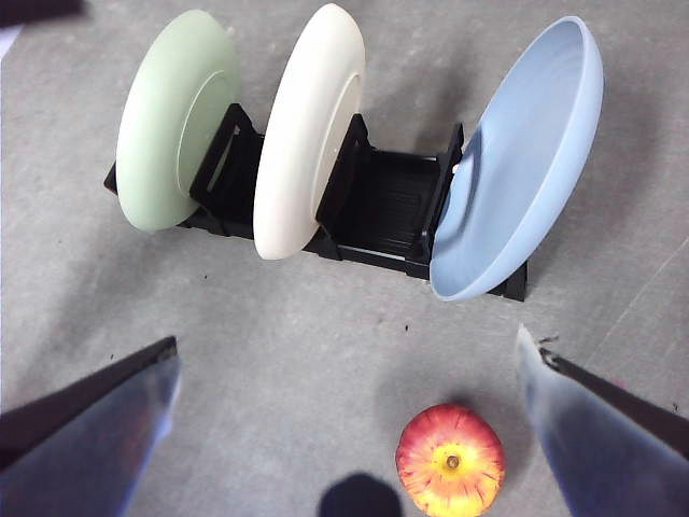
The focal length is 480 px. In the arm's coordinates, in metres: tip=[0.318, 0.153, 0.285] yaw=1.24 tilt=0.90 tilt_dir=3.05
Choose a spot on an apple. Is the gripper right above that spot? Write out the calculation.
Apple: at (450, 462)
Where the gripper would land: (440, 446)
Error right in the image ~ 0.005 m
Error up in the image ~ -0.009 m
Image right, in the arm's axes = (cos(yaw), sin(yaw)) = (cos(1.24), sin(1.24)) = (0.325, 0.946)
Image up, in the arm's axes = (-sin(yaw), cos(yaw)) = (-0.946, 0.325)
Move = error right * image right + error up * image up = 0.005 * (0.325, 0.946) + (-0.009) * (-0.946, 0.325) = (0.010, 0.002) m
New position = tip + move = (0.318, 0.153) + (0.010, 0.002) = (0.328, 0.155) m
Distance to move = sqrt(0.010**2 + 0.002**2) = 0.010 m
Lined up (within 0.02 m)? 0.010 < 0.02, so yes
